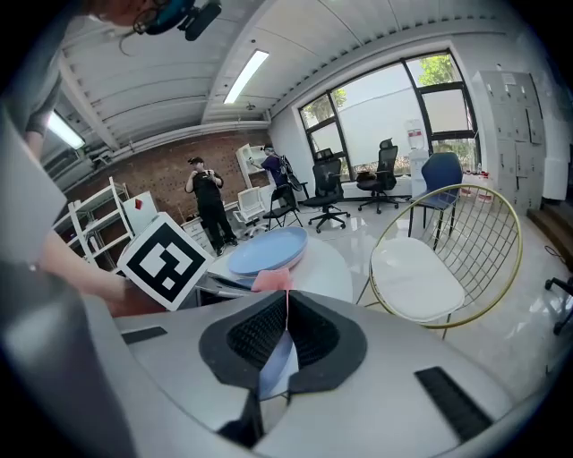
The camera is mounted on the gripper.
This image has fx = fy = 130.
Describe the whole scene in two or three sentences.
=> A gripper reaches toward a white table holding a round blue object and something pink, with a black and white square marker to the left. Behind it is a bright room with several chairs, large windows, a brick wall and grey lockers. A person in dark clothes stands in the background.
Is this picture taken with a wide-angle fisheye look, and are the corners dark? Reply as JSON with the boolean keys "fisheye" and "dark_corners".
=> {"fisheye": true, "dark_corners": true}
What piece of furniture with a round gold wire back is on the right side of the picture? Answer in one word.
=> Chair
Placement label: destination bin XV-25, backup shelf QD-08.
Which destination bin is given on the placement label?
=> Bin XV-25
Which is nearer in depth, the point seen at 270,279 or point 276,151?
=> The point seen at 270,279.
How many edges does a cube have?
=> A cube has twelve edges.
